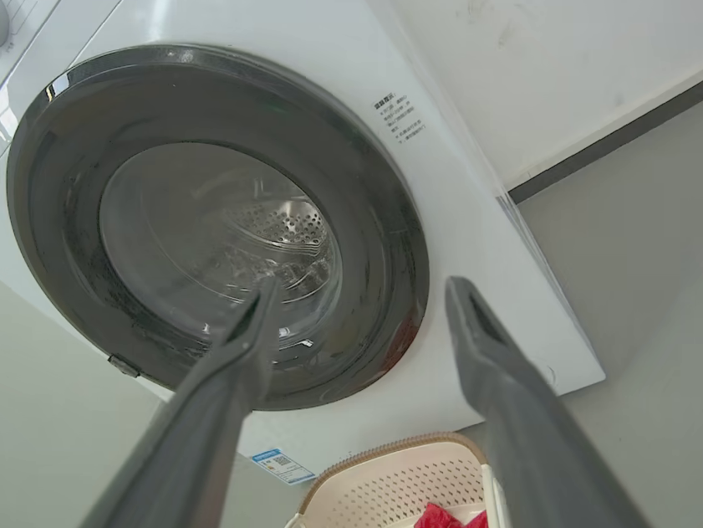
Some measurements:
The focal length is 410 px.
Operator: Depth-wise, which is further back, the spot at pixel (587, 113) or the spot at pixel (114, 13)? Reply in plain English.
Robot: Between the spot at pixel (114, 13) and the spot at pixel (587, 113), the one that lies farther from the camera is the spot at pixel (587, 113).
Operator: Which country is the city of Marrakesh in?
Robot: Morocco
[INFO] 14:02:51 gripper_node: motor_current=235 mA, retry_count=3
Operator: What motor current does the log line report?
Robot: The log line reports a motor current of 235 mA.
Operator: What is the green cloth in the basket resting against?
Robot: The cloth in the basket is red, not green, and it seems to rest against the inside of the basket.
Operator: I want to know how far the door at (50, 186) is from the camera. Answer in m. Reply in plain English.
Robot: Seen from the camera, the door at (50, 186) lies at a depth of 0.447 meters.
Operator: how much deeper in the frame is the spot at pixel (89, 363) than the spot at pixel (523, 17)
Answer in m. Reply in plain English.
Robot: Relative to the camera, the spot at pixel (89, 363) is deeper than the spot at pixel (523, 17) by 0.370 meters.
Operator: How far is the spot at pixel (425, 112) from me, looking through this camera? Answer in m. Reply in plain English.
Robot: From where the picture was taken, the spot at pixel (425, 112) is about 0.388 meters away.
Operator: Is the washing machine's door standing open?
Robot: No, it's closed.
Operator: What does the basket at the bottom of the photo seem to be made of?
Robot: It seems to be made of plastic.
